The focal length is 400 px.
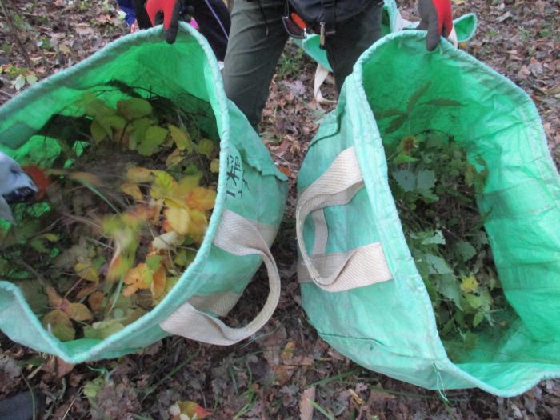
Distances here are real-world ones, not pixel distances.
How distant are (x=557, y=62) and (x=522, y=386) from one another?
71.7 inches

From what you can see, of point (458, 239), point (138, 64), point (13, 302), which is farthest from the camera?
point (458, 239)

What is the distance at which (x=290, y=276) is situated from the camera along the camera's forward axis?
4.50 feet

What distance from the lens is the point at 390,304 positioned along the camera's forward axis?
866 mm

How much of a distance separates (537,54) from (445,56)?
4.63 feet

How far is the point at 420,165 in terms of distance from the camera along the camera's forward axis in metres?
1.22

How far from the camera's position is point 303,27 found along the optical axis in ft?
3.72

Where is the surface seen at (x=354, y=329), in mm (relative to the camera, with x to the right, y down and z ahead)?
(189, 304, 1018)

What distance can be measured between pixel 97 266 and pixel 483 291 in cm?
109

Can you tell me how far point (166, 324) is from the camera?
81 cm

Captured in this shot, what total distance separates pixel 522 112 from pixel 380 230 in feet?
1.93

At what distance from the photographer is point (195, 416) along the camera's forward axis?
1153mm

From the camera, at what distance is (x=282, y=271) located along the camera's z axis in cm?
138

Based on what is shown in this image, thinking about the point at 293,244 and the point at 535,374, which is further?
the point at 293,244

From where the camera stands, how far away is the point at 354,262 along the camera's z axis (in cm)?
85

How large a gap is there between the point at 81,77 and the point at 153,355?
31.9 inches

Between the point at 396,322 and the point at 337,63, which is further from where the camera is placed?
the point at 337,63

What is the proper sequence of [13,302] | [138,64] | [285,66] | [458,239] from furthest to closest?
1. [285,66]
2. [458,239]
3. [138,64]
4. [13,302]

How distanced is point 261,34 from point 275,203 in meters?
0.52

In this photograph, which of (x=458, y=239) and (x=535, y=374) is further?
(x=458, y=239)

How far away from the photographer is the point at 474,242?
1.26 metres

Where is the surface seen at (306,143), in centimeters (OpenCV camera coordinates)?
(11, -28, 167)

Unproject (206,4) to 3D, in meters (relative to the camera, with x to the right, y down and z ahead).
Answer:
(-0.26, -0.72, 1.40)
